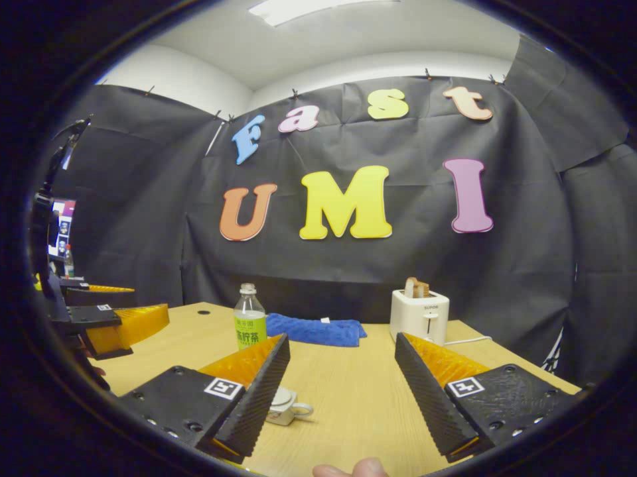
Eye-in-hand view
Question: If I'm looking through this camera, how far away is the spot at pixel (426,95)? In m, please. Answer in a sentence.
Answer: The z-distance from the camera to the spot at pixel (426,95) is 0.733 m.

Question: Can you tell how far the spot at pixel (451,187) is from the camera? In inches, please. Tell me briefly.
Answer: The spot at pixel (451,187) sits 23.7 in from the camera.

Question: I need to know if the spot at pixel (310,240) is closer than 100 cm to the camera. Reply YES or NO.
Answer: YES

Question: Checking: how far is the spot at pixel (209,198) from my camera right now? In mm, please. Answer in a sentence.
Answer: From the viewpoint of this photo, the spot at pixel (209,198) is 1106 mm away.

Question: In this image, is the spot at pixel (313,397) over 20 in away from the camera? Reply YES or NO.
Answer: NO

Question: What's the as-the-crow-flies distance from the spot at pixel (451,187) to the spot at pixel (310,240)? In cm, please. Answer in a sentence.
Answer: The direct distance between the spot at pixel (451,187) and the spot at pixel (310,240) works out to 56.7 cm.

